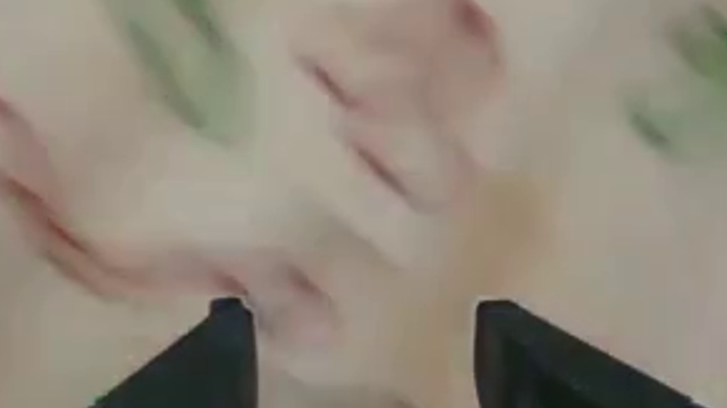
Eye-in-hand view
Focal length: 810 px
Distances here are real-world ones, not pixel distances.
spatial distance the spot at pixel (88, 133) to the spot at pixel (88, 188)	0.7 inches
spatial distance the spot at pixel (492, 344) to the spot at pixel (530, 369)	0.5 inches
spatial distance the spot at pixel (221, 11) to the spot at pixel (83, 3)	1.8 inches
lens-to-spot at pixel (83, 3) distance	10.1 inches
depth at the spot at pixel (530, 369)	3.5 inches
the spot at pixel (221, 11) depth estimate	10.7 inches
